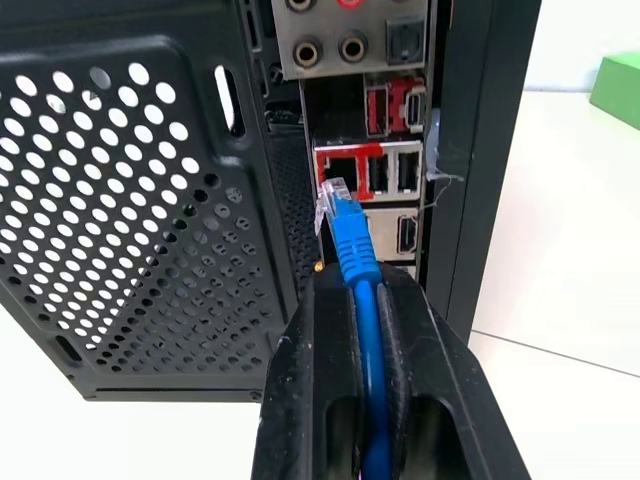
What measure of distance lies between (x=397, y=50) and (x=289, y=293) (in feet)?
0.296

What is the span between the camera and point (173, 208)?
0.127 metres

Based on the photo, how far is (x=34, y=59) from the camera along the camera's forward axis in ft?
0.328

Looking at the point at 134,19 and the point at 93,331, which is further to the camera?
the point at 93,331

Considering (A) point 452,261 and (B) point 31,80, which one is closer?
(B) point 31,80

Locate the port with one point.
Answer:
(342,172)

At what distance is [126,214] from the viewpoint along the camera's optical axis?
0.426 feet

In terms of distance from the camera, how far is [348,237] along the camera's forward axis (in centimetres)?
9.1

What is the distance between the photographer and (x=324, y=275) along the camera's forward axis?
0.081 meters

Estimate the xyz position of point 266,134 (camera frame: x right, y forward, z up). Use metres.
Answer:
(-0.014, 0.111, 0.030)

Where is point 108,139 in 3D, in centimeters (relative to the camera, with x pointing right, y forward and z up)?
(-6.0, 11.3, 2.9)

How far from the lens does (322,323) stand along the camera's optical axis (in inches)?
2.62

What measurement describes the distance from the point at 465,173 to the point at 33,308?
6.78 inches

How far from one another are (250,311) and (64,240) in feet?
0.234

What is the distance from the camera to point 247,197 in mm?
123

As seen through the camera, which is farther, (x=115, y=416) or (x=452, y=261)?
(x=115, y=416)

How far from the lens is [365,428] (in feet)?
0.201

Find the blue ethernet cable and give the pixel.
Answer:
[356,262]

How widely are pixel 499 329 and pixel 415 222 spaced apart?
12.0 cm
